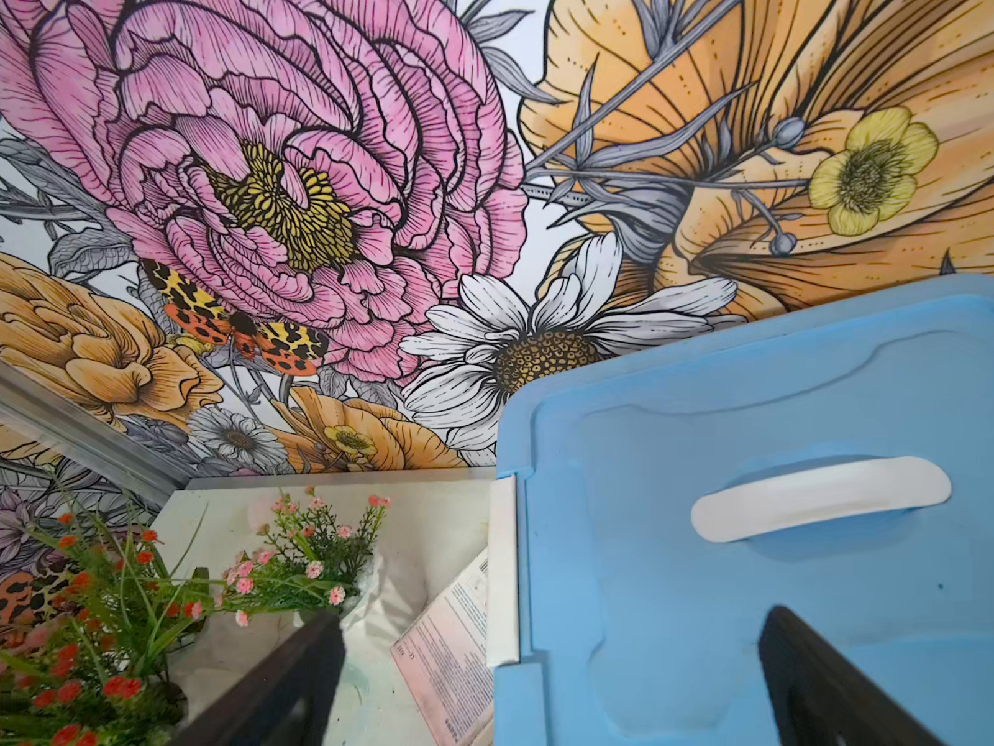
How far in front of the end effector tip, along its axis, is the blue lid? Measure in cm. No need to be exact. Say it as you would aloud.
five centimetres

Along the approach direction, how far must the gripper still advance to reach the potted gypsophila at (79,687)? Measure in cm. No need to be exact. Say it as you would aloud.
ten centimetres

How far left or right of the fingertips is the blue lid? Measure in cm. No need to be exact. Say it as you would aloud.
right seventeen centimetres

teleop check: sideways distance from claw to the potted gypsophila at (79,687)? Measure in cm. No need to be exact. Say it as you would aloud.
left thirty-two centimetres

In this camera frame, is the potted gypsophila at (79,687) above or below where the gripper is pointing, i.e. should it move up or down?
down

